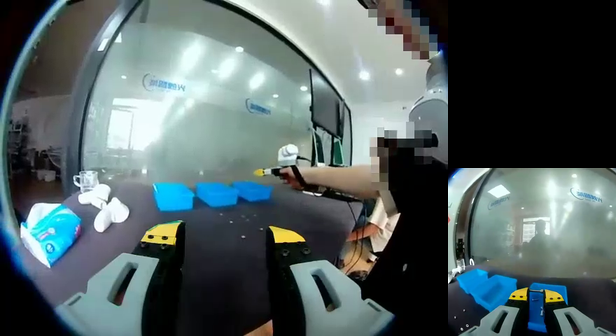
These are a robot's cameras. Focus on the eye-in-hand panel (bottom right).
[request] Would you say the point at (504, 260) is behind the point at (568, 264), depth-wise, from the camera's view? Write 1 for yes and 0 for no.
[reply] 1
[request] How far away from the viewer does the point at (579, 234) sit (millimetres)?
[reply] Roughly 325 millimeters
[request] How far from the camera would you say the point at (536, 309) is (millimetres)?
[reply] Roughly 171 millimeters
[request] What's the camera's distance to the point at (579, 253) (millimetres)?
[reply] Roughly 340 millimeters
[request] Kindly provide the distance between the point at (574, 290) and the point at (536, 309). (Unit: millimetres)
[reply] Roughly 181 millimeters
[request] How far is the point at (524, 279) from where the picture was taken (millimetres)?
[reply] Roughly 382 millimeters
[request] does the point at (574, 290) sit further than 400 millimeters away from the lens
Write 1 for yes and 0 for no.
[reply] 0
